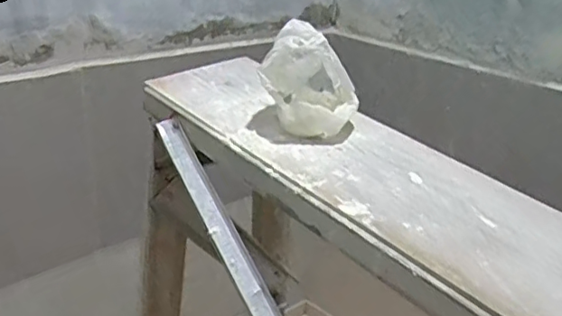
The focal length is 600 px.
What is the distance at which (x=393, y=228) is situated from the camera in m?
0.629

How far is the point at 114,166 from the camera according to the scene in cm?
140.1

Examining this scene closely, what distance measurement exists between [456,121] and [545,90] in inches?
9.91

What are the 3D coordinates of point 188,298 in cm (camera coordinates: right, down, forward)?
(-24.9, 37.8, 160.5)

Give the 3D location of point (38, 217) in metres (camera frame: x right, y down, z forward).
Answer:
(-0.538, 0.131, 1.323)

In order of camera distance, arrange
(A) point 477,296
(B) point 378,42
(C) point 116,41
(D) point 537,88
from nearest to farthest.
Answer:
(A) point 477,296 → (C) point 116,41 → (D) point 537,88 → (B) point 378,42

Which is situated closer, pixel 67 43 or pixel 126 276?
pixel 67 43

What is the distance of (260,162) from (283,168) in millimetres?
33

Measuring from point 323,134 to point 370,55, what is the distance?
3.460ft

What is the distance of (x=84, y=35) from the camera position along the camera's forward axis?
1291 mm

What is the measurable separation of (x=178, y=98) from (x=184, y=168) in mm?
115

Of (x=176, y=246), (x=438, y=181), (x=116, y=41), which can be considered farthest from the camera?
(x=116, y=41)

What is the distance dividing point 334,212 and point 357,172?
0.092 m

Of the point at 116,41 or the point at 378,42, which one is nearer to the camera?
the point at 116,41

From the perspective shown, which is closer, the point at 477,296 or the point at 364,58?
the point at 477,296

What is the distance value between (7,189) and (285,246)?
607 millimetres

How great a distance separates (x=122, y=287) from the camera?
1.454 metres

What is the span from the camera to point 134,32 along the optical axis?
137.5 centimetres

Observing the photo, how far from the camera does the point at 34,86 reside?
1.244 metres

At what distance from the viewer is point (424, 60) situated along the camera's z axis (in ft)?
5.441

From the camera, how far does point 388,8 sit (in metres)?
1.704

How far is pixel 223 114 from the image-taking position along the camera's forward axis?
863 mm

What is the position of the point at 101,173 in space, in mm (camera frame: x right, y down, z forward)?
(-416, 37, 1382)
